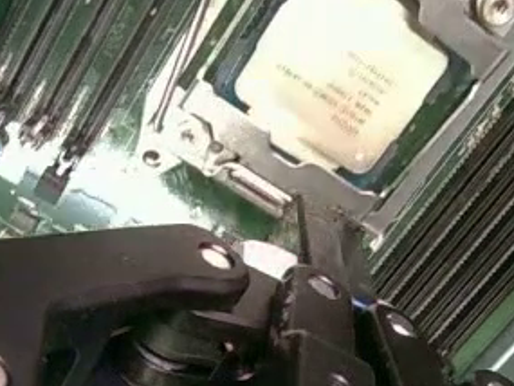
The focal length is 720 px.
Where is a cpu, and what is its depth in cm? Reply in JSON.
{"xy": [338, 78], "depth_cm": 18.2}
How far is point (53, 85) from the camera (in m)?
0.183
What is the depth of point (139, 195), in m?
0.201
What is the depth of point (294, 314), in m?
0.112
